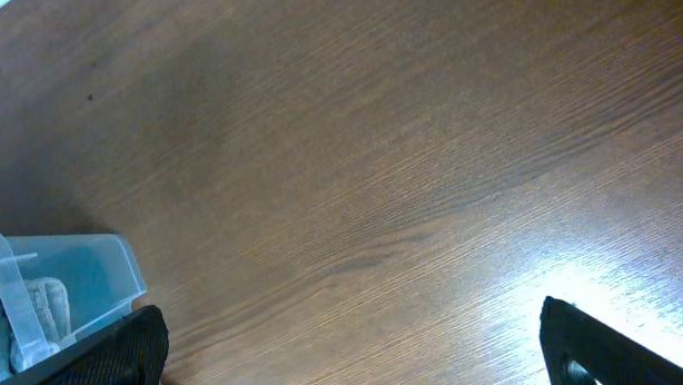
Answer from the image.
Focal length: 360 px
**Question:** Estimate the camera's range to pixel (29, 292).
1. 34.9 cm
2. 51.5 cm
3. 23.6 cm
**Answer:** 3

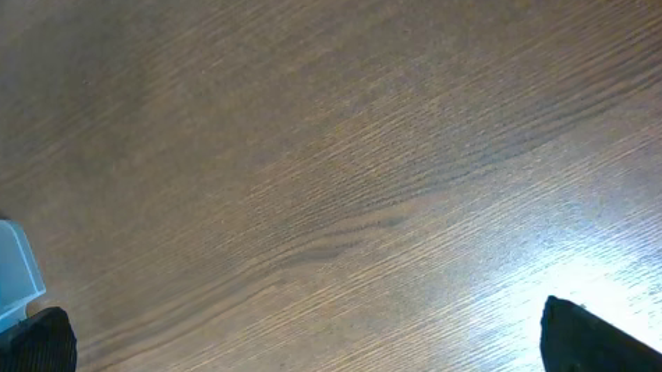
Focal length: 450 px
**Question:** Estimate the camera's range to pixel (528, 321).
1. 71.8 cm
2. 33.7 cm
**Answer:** 2

